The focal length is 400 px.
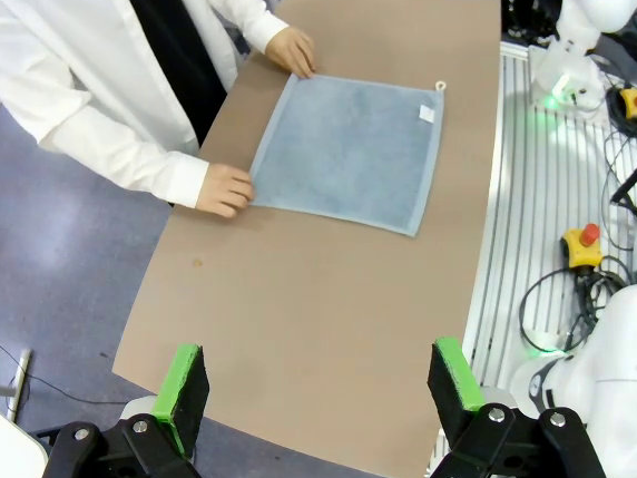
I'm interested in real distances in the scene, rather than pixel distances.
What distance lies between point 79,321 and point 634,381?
206.3cm

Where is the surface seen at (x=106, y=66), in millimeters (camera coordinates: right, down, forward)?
(-366, -298, 587)

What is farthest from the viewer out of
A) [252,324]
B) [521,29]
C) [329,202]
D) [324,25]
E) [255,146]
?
[521,29]

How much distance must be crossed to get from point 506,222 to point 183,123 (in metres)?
0.72

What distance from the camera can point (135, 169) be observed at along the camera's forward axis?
2.135 feet

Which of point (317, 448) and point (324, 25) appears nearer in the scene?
point (317, 448)

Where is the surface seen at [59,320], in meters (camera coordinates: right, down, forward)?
(-1.309, 0.410, 1.725)

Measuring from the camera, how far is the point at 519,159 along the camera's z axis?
881 mm

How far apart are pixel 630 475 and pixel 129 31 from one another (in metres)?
0.95

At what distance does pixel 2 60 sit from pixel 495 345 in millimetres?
1024

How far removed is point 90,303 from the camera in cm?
173.4

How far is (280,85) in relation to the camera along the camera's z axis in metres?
0.87

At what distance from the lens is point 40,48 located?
48.2cm

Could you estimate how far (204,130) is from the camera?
942 mm

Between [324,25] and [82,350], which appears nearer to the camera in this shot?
[324,25]

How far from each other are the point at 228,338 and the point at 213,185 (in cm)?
27.0

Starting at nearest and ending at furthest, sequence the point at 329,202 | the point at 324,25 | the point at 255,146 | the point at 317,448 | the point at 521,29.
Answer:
the point at 317,448 → the point at 329,202 → the point at 255,146 → the point at 324,25 → the point at 521,29

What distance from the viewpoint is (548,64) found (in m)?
0.88

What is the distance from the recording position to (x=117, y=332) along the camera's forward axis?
1.66 metres

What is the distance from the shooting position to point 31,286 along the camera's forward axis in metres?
1.82

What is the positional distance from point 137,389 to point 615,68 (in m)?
2.18

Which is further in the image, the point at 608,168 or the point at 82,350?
the point at 82,350

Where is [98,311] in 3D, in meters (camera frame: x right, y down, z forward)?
(-1.049, 0.344, 1.713)
